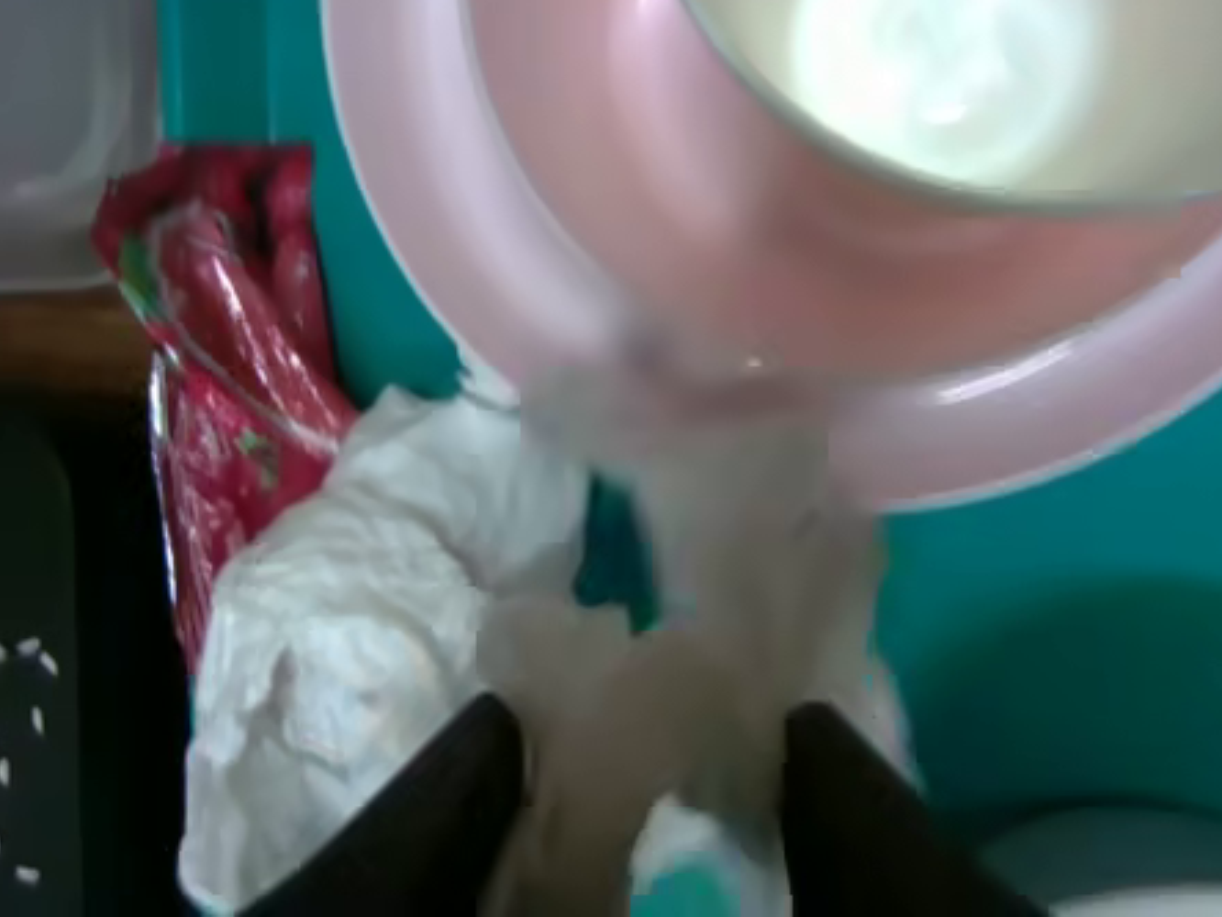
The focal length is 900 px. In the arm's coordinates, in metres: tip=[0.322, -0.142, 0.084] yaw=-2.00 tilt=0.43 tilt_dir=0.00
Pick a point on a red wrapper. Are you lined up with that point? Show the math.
Red wrapper: pixel (213, 340)
Spot straight below the gripper: (646, 739)
Offset right in the image ≈ -0.095 m
Offset up in the image ≈ 0.044 m
Image right, in the arm's axes = (cos(yaw), sin(yaw)) = (cos(-2.00), sin(-2.00)) = (-0.416, -0.909)
Image up, in the arm's axes = (-sin(yaw), cos(yaw)) = (0.909, -0.416)
Move = offset right · image right + offset up · image up = -0.095 · (-0.416, -0.909) + 0.044 · (0.909, -0.416) = (0.080, 0.068) m
Goal = tip + move = (0.322, -0.142) + (0.080, 0.068) = (0.402, -0.074) m
Length of the move = √(0.080² + 0.068²) = 0.105 m
Lined up (within 0.02 m)? 0.105 ≥ 0.02, so no
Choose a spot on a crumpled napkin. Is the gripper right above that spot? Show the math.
Crumpled napkin: pixel (348, 670)
Spot straight below the gripper: (646, 739)
Offset right in the image ≈ -0.052 m
Offset up in the image ≈ -0.006 m, ignoring height (the point only appears above the landing spot because of the viewpoint)
Image right, in the arm's axes = (cos(yaw), sin(yaw)) = (cos(-2.00), sin(-2.00)) = (-0.416, -0.909)
Image up, in the arm's axes = (-sin(yaw), cos(yaw)) = (0.909, -0.416)
Move = offset right · image right + offset up · image up = -0.052 · (-0.416, -0.909) + (-0.006) · (0.909, -0.416) = (0.016, 0.050) m
Goal = tip + move = (0.322, -0.142) + (0.016, 0.050) = (0.338, -0.092) m
Length of the move = √(0.016² + 0.050²) = 0.052 m
Lined up (within 0.02 m)? 0.052 ≥ 0.02, so no
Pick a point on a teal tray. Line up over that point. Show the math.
Teal tray: pixel (1204, 560)
Spot straight below the gripper: (646, 739)
Offset right in the image ≈ 0.087 m
Offset up in the image ≈ 0.006 m
Image right, in the arm's axes = (cos(yaw), sin(yaw)) = (cos(-2.00), sin(-2.00)) = (-0.416, -0.909)
Image up, in the arm's axes = (-sin(yaw), cos(yaw)) = (0.909, -0.416)
Move = offset right · image right + offset up · image up = 0.087 · (-0.416, -0.909) + 0.006 · (0.909, -0.416) = (-0.031, -0.082) m
Goal = tip + move = (0.322, -0.142) + (-0.031, -0.082) = (0.291, -0.224) m
Length of the move = √((-0.031)² + (-0.082)²) = 0.088 m
Lined up before the move (within 0.02 m)? 0.088 ≥ 0.02, so no
